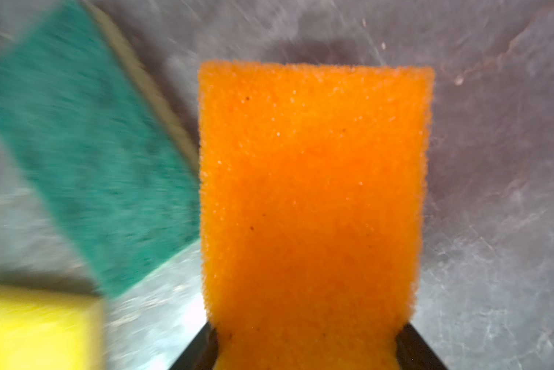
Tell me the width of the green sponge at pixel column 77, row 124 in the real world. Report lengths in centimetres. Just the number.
6.6
